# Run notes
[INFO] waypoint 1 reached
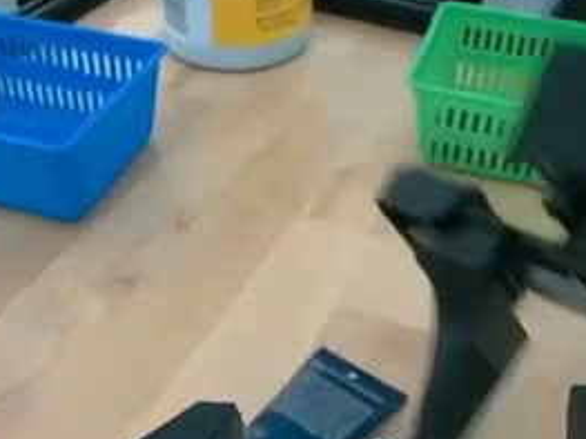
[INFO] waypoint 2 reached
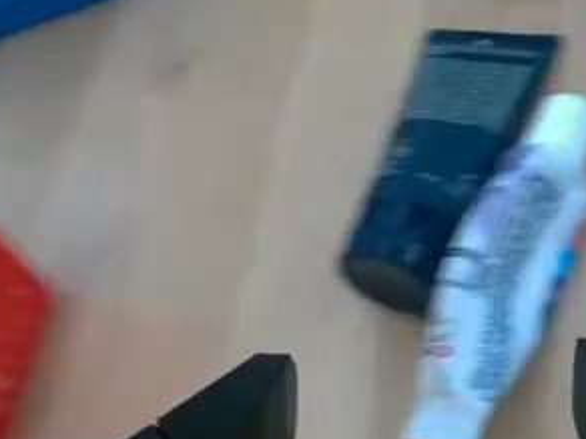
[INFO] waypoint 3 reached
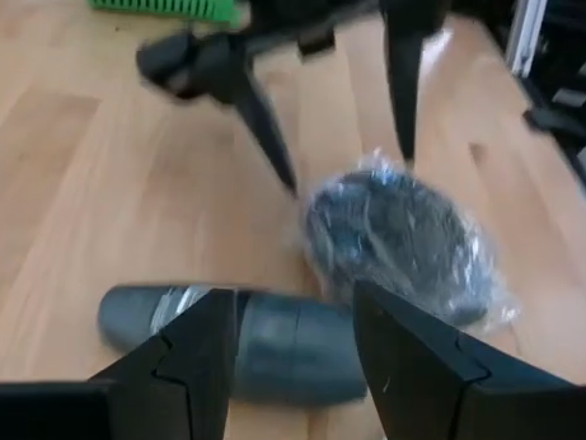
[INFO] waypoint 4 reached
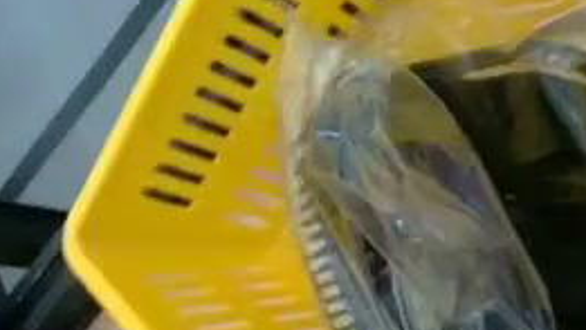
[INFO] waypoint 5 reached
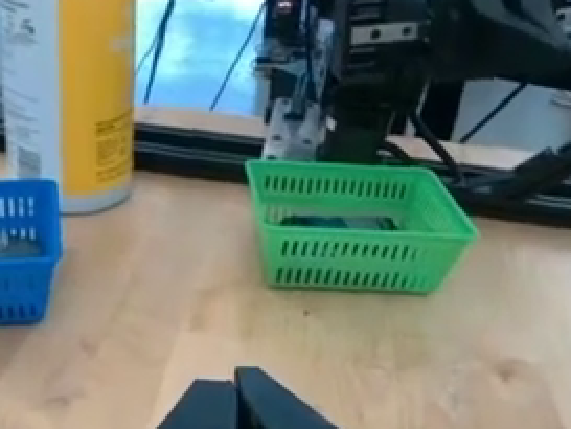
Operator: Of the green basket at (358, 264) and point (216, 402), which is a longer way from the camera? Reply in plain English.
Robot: Looks like the green basket at (358, 264).
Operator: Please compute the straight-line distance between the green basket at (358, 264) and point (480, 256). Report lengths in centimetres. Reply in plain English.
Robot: Best guess: 13.4 centimeters.
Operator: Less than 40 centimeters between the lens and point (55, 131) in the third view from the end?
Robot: Yes
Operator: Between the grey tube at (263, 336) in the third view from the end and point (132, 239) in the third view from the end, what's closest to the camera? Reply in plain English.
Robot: I'd say the grey tube at (263, 336) in the third view from the end.
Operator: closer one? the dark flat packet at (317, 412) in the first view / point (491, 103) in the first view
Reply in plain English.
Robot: Should be the dark flat packet at (317, 412) in the first view.
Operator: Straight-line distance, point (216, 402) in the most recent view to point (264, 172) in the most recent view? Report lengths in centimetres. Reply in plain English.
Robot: It's about 48.0 centimeters.
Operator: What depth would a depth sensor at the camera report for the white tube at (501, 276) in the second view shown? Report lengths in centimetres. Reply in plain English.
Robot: The depth is 15.1 centimeters.
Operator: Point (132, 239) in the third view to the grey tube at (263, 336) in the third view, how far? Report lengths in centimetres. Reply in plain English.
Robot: About 9.7 centimeters apart.
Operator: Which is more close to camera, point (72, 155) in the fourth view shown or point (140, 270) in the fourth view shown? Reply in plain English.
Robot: Closer: point (140, 270) in the fourth view shown
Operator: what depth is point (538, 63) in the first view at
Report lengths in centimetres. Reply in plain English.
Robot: It's roughly 46.6 centimeters from the lens.
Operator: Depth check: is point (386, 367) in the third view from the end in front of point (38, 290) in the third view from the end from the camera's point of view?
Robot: Yes
